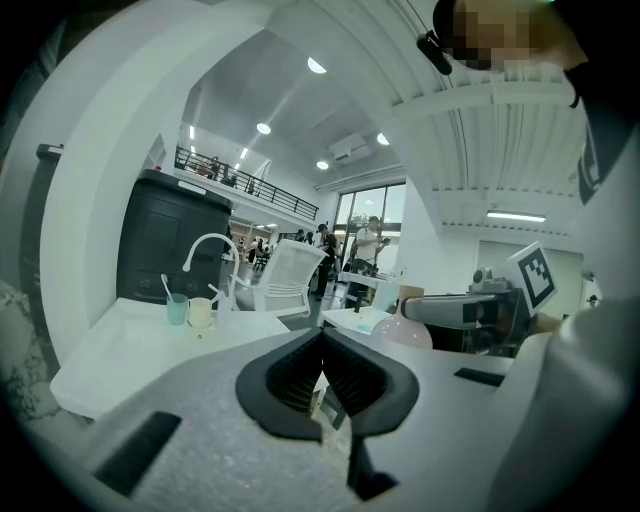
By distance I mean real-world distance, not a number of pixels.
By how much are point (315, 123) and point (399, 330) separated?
5.595 metres

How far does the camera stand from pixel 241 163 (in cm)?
498.8

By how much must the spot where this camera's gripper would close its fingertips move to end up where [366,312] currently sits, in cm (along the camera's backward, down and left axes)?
(-111.6, 46.0, -39.9)

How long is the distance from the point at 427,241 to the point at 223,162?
295.72 inches

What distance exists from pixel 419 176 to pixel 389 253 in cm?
308.0

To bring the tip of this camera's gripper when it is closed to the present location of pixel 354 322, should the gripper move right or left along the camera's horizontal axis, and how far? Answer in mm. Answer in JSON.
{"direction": "right", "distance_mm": 232}

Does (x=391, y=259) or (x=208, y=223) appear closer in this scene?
(x=208, y=223)

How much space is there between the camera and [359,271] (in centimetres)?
220.1

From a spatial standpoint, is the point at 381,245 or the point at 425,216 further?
the point at 425,216

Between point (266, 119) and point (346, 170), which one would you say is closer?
point (266, 119)

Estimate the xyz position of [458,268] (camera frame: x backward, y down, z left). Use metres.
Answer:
(-3.210, 0.409, -3.751)

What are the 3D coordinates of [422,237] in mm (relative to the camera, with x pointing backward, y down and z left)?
(-3984, -477, -3077)

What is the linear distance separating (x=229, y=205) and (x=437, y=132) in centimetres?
221.8

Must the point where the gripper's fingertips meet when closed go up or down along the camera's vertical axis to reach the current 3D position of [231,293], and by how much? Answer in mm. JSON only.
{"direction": "down", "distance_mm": 106}

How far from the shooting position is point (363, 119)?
342.7 centimetres

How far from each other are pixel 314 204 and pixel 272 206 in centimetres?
211.3

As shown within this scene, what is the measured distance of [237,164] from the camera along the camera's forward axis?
4.941 meters

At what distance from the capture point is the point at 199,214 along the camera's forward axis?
60.3 cm

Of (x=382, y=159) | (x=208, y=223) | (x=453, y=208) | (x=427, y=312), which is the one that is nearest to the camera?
(x=427, y=312)

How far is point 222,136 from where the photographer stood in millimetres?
4013

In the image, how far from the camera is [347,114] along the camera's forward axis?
3383 millimetres

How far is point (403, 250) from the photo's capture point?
14.165ft

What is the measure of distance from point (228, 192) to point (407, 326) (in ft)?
19.815

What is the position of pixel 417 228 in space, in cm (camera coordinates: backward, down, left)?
(-411.5, -76.5, -300.1)

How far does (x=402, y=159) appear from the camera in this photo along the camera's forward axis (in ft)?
5.757

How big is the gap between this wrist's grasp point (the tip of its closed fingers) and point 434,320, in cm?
11.0

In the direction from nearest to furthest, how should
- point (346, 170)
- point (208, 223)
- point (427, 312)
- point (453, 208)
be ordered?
point (427, 312), point (208, 223), point (453, 208), point (346, 170)
